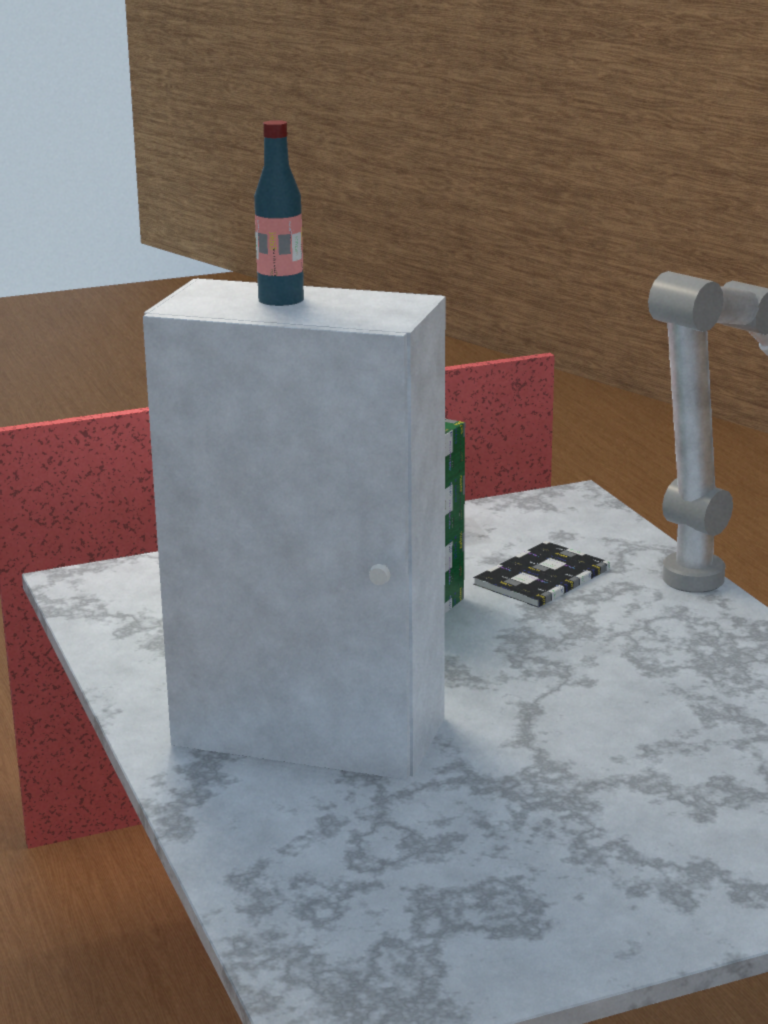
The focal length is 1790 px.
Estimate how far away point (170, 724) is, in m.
2.515
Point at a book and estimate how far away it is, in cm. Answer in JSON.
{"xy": [541, 573], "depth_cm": 302.4}
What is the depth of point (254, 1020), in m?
1.976
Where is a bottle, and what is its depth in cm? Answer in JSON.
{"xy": [278, 223], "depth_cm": 228.0}
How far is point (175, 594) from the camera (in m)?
2.431
